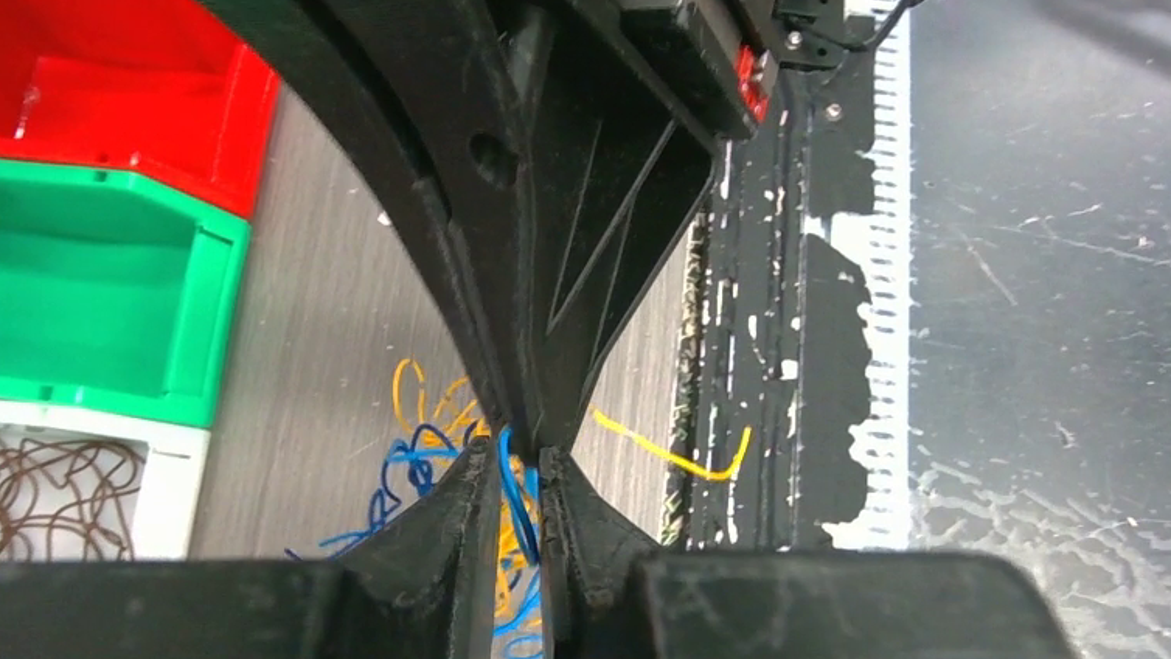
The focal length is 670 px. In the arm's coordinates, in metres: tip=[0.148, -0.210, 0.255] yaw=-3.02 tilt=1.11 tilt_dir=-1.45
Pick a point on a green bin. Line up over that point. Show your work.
Green bin: at (55, 291)
Where the gripper would land: (520, 504)
Offset right in the picture ~ -0.282 m
Offset up in the picture ~ 0.124 m
Picture right, in the arm's axes = (cos(yaw), sin(yaw)) = (cos(-3.02), sin(-3.02)) = (-0.993, -0.121)
Picture up, in the arm's axes = (-sin(yaw), cos(yaw)) = (0.121, -0.993)
Move = offset right * picture right + offset up * picture up = -0.282 * (-0.993, -0.121) + 0.124 * (0.121, -0.993) = (0.295, -0.089) m
Target = tip + move = (0.148, -0.210) + (0.295, -0.089) = (0.443, -0.299) m
Length of the move = sqrt(0.295**2 + (-0.089)**2) = 0.308 m
Lined up before moving (within 0.02 m)? 0.308 >= 0.02, so no
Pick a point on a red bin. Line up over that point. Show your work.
Red bin: at (70, 89)
Where the gripper would land: (520, 504)
Offset right in the picture ~ -0.291 m
Offset up in the picture ~ 0.260 m
Picture right, in the arm's axes = (cos(yaw), sin(yaw)) = (cos(-3.02), sin(-3.02)) = (-0.993, -0.121)
Picture up, in the arm's axes = (-sin(yaw), cos(yaw)) = (0.121, -0.993)
Move = offset right * picture right + offset up * picture up = -0.291 * (-0.993, -0.121) + 0.260 * (0.121, -0.993) = (0.320, -0.223) m
Target = tip + move = (0.148, -0.210) + (0.320, -0.223) = (0.468, -0.433) m
Length of the move = sqrt(0.320**2 + (-0.223)**2) = 0.390 m
Lined up before moving (within 0.02 m)? 0.390 >= 0.02, so no
